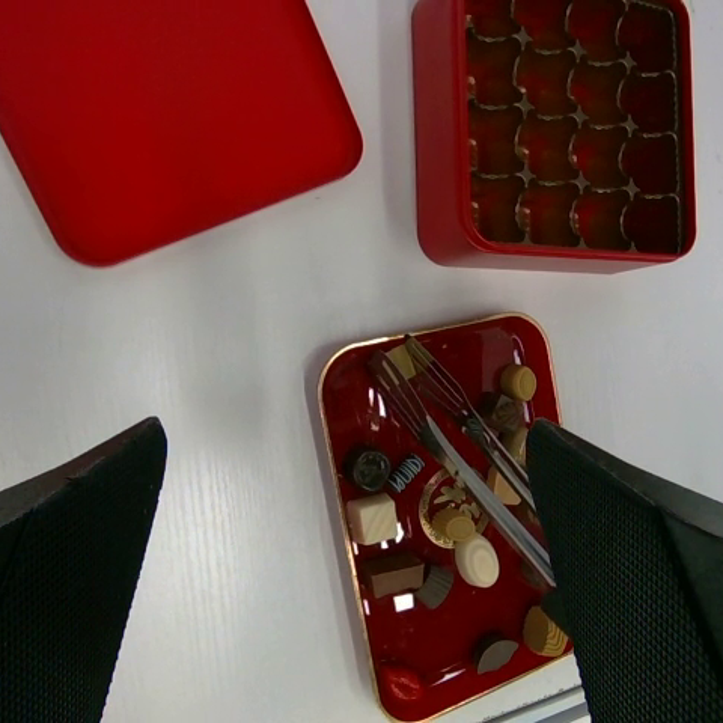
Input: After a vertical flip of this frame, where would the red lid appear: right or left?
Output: left
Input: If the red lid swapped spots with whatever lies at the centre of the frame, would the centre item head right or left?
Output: left
